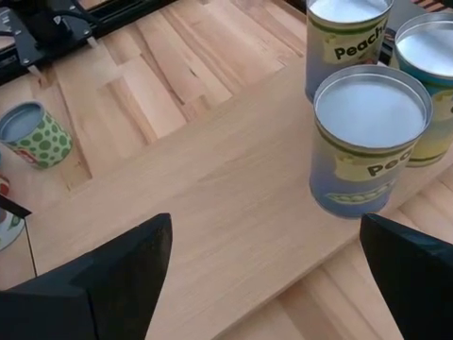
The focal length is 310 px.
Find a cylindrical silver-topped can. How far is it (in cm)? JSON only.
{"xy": [345, 22], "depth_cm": 23.0}
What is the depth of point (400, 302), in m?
0.085
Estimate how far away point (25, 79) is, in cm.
51.7
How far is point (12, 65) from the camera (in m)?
0.509
